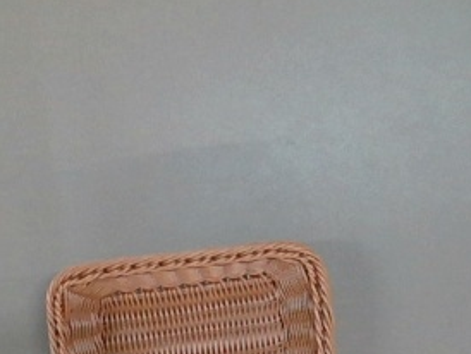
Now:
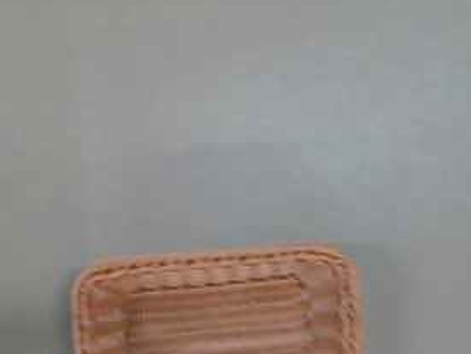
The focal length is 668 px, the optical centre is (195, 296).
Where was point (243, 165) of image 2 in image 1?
[212, 167]
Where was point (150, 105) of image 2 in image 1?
[118, 110]
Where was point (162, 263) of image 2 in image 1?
[134, 266]
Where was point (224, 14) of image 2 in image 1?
[188, 18]
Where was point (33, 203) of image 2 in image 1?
[6, 211]
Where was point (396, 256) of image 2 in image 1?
[367, 252]
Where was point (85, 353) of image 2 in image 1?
out of view
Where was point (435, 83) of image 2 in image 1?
[399, 79]
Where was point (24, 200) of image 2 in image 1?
out of view
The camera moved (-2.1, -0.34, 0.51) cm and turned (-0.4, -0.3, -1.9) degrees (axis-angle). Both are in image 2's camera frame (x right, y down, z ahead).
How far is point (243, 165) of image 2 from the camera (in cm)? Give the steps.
Match in image 1: (212, 167)
Lens distortion: small
Without the rotation = (212, 167) rotated by (0.4, 0.3, 1.9) degrees = (220, 163)
Disparity in x = 220 - 243 = -23 px
Pixels from centre = 220 - 195 = 25 px
Depth = (focal length × move right - pixels from centre × move ahead) / disparity = (668 × (-2.1) - 25 × 0.51) / (-23) = (-1402.8 - 12.75) / (-23) = -1415.55 / (-23) = 61.5 cm
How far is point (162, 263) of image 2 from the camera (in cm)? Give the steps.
Match in image 1: (134, 266)
Lens distortion: small
Without the rotation = (134, 266) rotated by (0.4, 0.3, 1.9) degrees = (139, 259)
Disparity in x = 139 - 162 = -23 px
Pixels from centre = 139 - 195 = -56 px
Depth = (focal length × move right - pixels from centre × move ahead) / disparity = (668 × (-2.1) - (-56) × 0.51) / (-23) = (-1402.8 - (-28.56)) / (-23) = -1374.24 / (-23) = 59.7 cm
